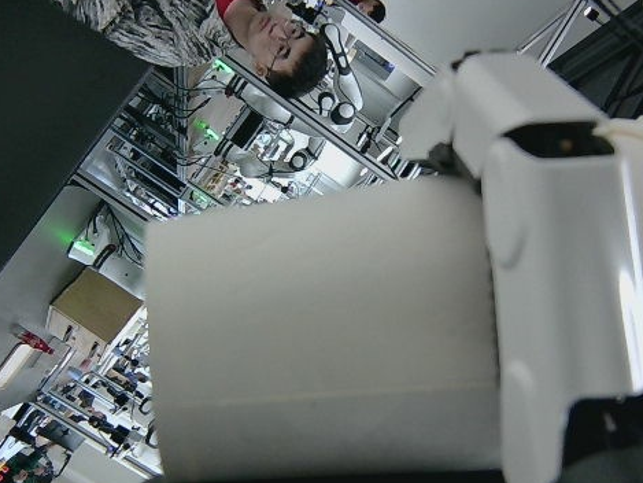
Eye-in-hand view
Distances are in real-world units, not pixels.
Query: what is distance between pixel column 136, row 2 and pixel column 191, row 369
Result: 174.7 centimeters
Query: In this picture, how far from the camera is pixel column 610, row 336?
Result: 9.1 centimeters
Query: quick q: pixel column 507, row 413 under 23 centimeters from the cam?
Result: Yep
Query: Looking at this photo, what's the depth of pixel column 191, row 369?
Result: 12.2 centimeters
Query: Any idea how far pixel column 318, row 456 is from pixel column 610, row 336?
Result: 6.0 centimeters
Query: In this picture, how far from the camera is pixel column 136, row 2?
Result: 168.1 centimeters
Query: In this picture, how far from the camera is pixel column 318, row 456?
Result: 12.2 centimeters
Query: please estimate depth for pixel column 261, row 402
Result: 11.9 centimeters
